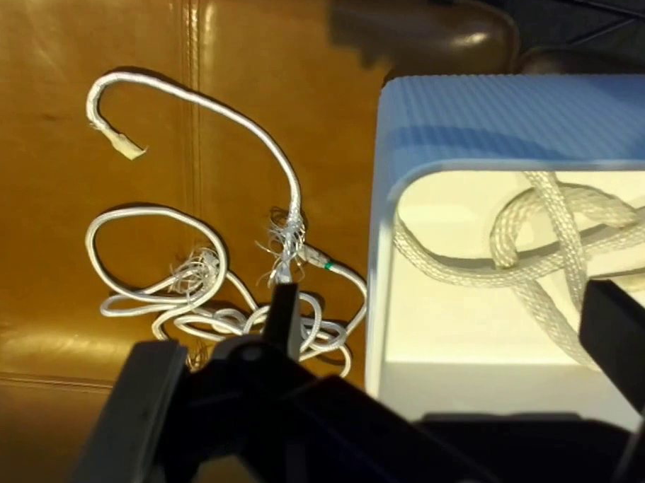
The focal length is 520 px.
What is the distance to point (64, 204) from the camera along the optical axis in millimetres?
458

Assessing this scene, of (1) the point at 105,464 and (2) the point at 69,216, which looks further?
(2) the point at 69,216

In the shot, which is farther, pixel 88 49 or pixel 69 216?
pixel 69 216

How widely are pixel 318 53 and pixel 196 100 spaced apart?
10.0 cm

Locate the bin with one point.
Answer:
(578, 121)

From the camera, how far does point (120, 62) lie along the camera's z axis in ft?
1.286

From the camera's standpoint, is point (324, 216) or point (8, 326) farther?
point (8, 326)

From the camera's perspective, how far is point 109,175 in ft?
1.447

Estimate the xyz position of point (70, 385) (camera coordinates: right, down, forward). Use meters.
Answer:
(-0.251, 0.144, 0.532)

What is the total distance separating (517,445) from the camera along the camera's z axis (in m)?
0.085

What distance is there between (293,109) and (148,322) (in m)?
0.260

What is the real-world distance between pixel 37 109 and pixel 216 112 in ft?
0.459

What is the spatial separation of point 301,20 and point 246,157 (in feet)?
0.372

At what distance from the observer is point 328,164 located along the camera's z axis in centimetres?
41.2

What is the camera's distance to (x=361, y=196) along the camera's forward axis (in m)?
0.422

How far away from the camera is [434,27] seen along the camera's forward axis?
352 millimetres

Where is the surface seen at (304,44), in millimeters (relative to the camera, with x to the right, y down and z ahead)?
(-13, -140, 369)

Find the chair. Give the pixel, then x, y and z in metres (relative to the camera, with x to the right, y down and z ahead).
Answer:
(31, 169), at (-0.239, -0.060, 0.443)

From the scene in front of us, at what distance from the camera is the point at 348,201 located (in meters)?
0.426
